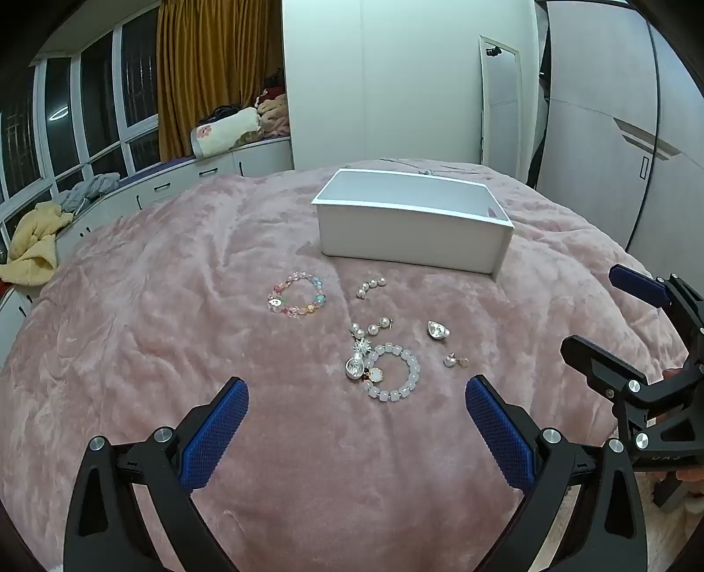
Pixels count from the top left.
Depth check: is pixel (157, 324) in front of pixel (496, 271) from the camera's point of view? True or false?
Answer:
True
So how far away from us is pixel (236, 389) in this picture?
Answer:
98 millimeters
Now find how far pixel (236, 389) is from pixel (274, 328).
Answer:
201 millimeters
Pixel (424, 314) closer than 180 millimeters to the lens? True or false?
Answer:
False
